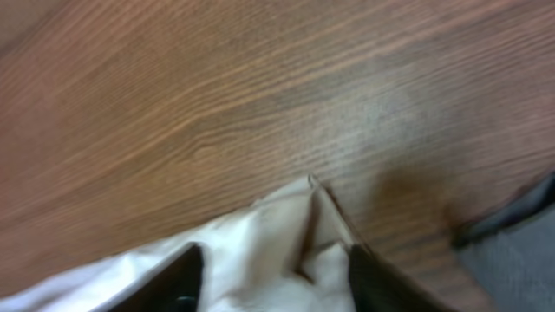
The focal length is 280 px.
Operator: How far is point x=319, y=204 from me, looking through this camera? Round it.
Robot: 6 in
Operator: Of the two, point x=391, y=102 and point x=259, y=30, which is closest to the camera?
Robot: point x=391, y=102
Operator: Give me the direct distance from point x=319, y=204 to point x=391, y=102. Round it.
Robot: 3 in
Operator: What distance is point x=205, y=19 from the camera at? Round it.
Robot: 8 in
